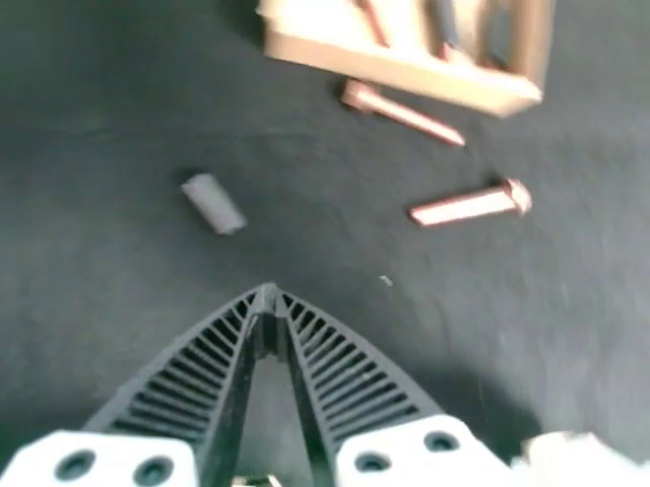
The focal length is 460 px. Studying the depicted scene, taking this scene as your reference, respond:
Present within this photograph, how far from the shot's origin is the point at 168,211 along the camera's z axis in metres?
0.271

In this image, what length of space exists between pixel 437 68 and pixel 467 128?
0.047 m

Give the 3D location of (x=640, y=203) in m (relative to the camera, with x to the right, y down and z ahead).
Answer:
(0.215, -0.021, 0.304)

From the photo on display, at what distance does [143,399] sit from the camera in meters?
0.087

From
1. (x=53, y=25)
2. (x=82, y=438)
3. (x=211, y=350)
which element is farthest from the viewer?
(x=53, y=25)

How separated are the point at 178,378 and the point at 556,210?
10.96 inches

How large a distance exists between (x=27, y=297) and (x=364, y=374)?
0.785 feet

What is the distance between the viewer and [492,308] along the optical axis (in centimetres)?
29.3

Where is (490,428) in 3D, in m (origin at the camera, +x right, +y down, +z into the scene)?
(0.110, 0.121, 0.291)

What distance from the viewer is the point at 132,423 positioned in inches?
3.19

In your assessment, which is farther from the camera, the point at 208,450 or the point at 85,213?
the point at 85,213

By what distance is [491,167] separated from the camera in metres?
0.295

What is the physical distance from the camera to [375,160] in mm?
288

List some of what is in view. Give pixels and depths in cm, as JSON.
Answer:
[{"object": "loose grey sleeve", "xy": [212, 202], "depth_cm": 26.8}, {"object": "box", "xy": [406, 80], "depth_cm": 28.5}]

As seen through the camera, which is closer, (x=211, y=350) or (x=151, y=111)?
(x=211, y=350)

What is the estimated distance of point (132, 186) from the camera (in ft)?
0.884

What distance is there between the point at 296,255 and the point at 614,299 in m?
0.209

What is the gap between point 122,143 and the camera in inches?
10.56
